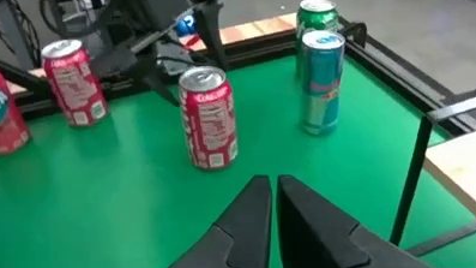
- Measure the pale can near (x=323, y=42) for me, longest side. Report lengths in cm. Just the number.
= 14.0
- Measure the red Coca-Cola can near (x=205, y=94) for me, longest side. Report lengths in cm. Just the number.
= 12.8
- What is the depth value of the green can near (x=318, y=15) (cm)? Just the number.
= 59.3
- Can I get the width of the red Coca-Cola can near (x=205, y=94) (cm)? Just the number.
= 6.1
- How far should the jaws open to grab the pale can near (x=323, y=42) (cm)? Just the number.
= 4.9
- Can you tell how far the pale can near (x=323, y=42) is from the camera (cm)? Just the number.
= 48.2
